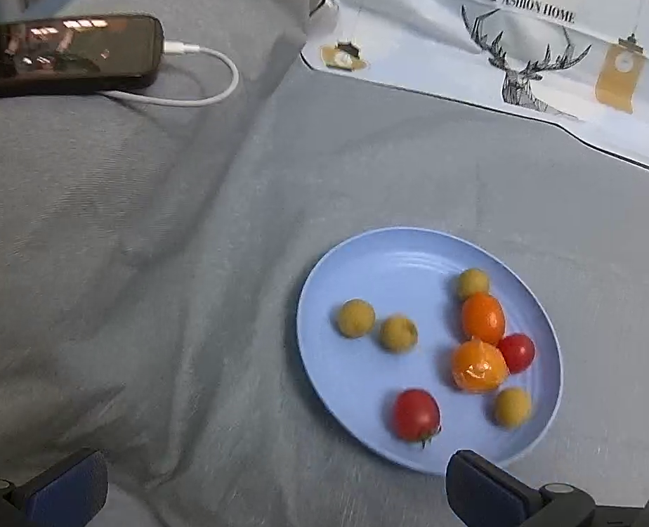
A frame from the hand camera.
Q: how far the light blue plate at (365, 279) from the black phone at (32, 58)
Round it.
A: 11 inches
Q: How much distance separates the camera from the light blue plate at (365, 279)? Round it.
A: 15 inches
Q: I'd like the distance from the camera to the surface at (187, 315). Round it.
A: 14 inches
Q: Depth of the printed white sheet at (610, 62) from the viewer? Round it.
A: 25 inches
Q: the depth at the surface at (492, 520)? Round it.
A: 4 inches
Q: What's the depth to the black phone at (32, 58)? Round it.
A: 10 inches
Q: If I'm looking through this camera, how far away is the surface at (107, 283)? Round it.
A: 10 inches
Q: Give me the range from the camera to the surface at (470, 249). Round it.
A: 16 inches
